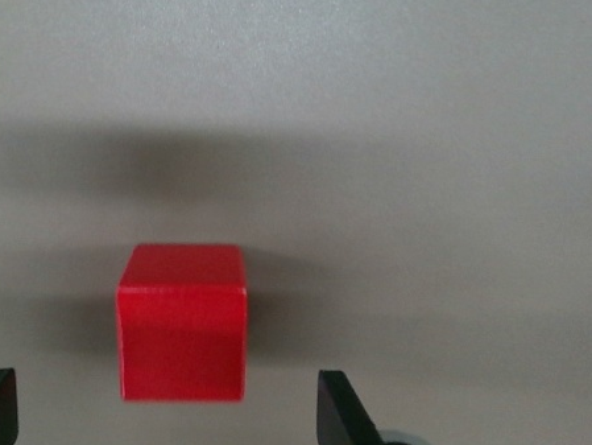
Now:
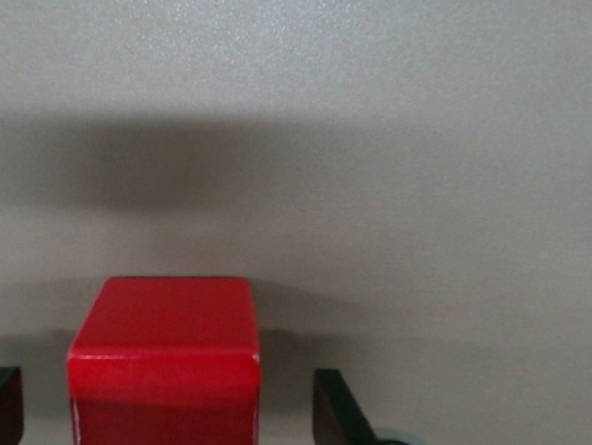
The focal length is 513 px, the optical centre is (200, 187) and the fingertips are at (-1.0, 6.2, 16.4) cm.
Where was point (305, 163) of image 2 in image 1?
[283, 161]
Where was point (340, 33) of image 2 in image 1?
[308, 67]
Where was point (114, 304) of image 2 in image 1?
[144, 259]
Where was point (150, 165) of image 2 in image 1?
[169, 163]
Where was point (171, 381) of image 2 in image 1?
[186, 308]
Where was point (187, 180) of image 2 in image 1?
[197, 174]
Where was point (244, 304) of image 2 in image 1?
[238, 260]
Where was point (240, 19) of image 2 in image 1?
[235, 56]
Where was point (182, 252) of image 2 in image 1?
[192, 226]
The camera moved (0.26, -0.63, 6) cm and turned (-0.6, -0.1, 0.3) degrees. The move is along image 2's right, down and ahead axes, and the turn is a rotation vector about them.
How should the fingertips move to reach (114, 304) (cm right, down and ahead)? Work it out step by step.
Match in image 1: (144, 259)
Lens distortion: small
With the camera's turn undone = (144, 259) rotated by (0.6, 0.1, -0.3) degrees = (145, 254)
Parallax in y = 254 − 304 = -50 px
Pixels from centre = 254 − 187 = 67 px
Depth = (focal length × move down − pixels from centre × move ahead) ÷ parallax = (513 × (-0.63) − 67 × 6) ÷ (-50) = (-323.19 − 402) ÷ (-50) = -725.19 ÷ (-50) = 14.5 cm
Right of the camera = (x − centre x) × depth ÷ focal length = (114 − 200) × 14.5 ÷ 513 = -2.4 cm
Down from the camera = (y − centre y) × depth ÷ focal length = (304 − 187) × 14.5 ÷ 513 = 3.3 cm
From the fingertips = (right, down, depth) − fingertips = (-2.4, 3.3, 14.5) − (-1.0, 6.2, 16.4) = (-1.4, -2.9, -1.9) cm
Between the fingers? no
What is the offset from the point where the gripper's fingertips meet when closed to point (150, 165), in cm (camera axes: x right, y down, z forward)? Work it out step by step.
Match in image 1: (169, 163)
Lens distortion: small
With the camera's turn undone = (169, 163) rotated by (0.6, 0.1, -0.3) degrees = (170, 158)
Parallax in x = 170 − 150 = 20 px
Pixels from centre = 170 − 200 = -30 px
Depth = (focal length × move right − pixels from centre × move ahead) ÷ parallax = (513 × 0.26 − (-30) × 6) ÷ 20 = (133.38 − (-180)) ÷ 20 = 313.38 ÷ 20 = 15.7 cm
Right of the camera = (x − centre x) × depth ÷ focal length = (150 − 200) × 15.7 ÷ 513 = -1.5 cm
Down from the camera = (y − centre y) × depth ÷ focal length = (165 − 187) × 15.7 ÷ 513 = -0.7 cm
From the fingertips = (right, down, depth) − fingertips = (-1.5, -0.7, 15.7) − (-1.0, 6.2, 16.4) = (-0.5, -6.9, -0.7) cm
Between the fingers? no
